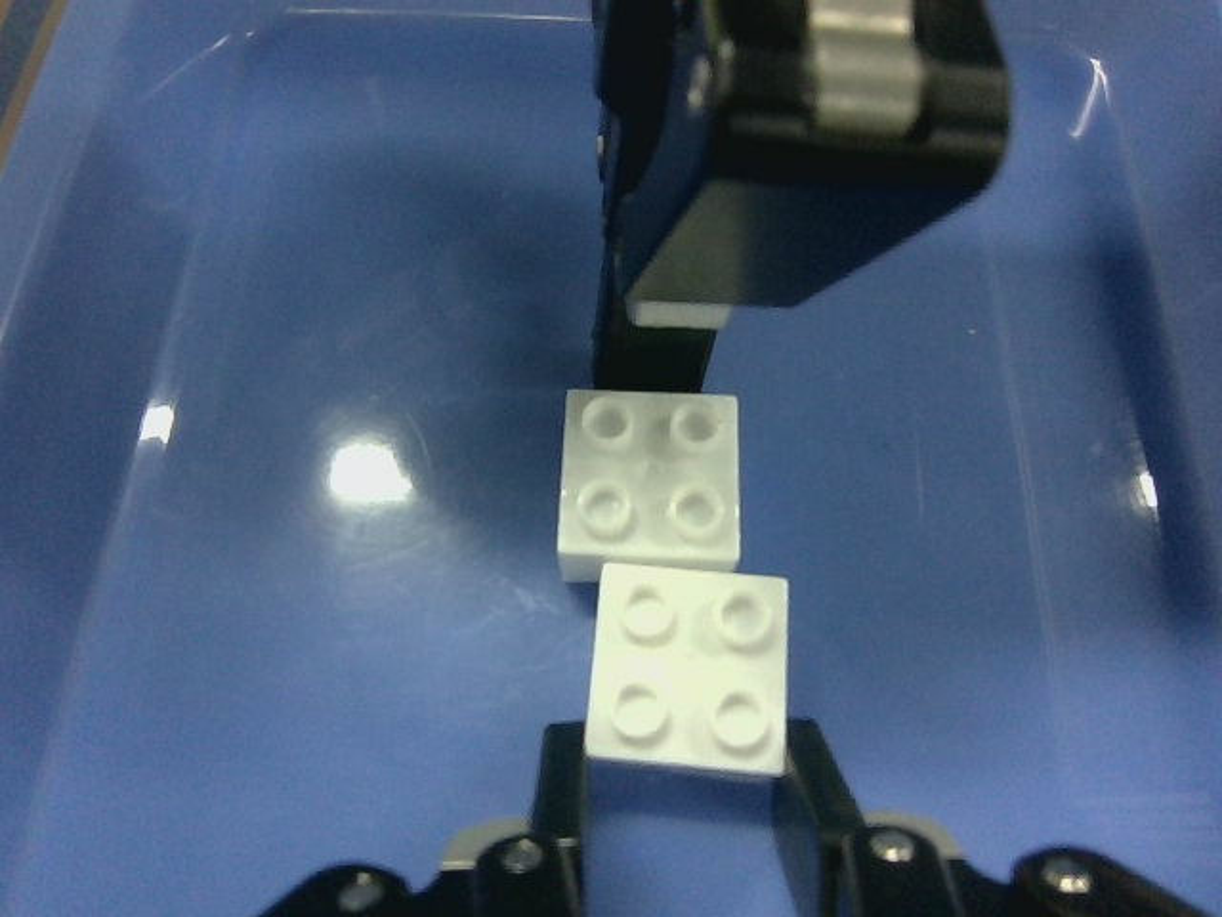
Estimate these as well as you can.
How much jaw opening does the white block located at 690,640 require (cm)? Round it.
3 cm
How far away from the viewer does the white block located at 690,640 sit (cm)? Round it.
14 cm
